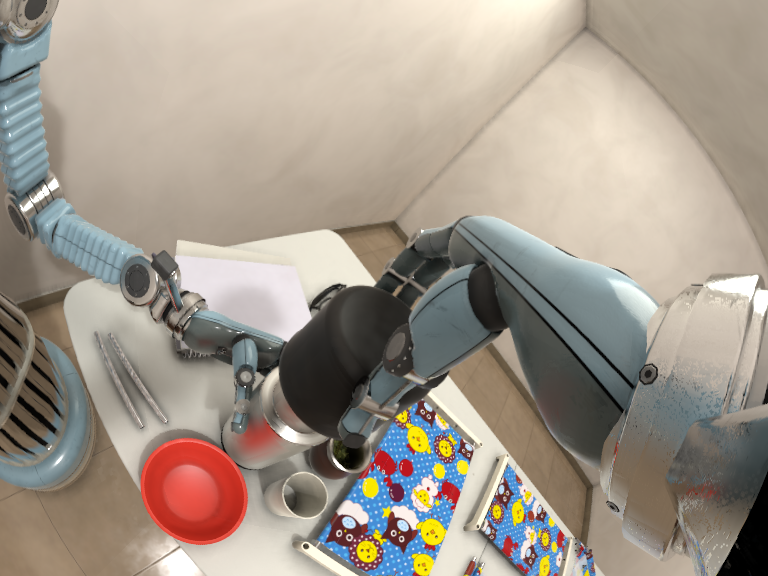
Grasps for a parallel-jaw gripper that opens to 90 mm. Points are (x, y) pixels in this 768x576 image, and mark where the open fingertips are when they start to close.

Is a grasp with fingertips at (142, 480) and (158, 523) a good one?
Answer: No

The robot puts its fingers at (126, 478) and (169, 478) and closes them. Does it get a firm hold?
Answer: Yes

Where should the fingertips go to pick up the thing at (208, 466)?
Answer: [[126, 484], [168, 484]]

